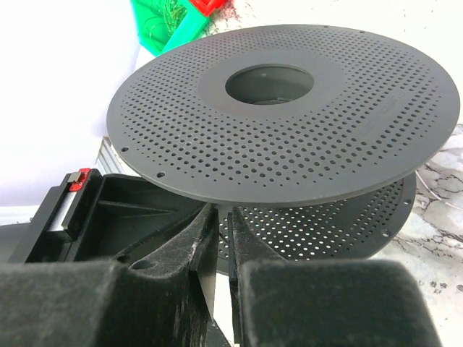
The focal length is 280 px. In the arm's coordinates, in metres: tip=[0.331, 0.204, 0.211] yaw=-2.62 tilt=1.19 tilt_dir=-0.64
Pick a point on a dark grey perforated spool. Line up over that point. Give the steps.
Dark grey perforated spool: at (378, 110)
Going straight down, the gripper lands at: (365, 214)
Error right in the picture: about 0.066 m
Error up in the picture: about 0.051 m
Picture right, in the arm's axes = (cos(yaw), sin(yaw)) = (cos(-2.62), sin(-2.62)) = (-0.867, -0.498)
Picture up, in the arm's axes = (-sin(yaw), cos(yaw)) = (0.498, -0.867)
Move = error right * picture right + error up * picture up = 0.066 * (-0.867, -0.498) + 0.051 * (0.498, -0.867) = (-0.032, -0.077) m
Target = tip + move = (0.331, 0.204) + (-0.032, -0.077) = (0.299, 0.127) m
Length of the move = sqrt((-0.032)^2 + (-0.077)^2) = 0.083 m
Lined up already (within 0.02 m)? 0.083 >= 0.02, so no
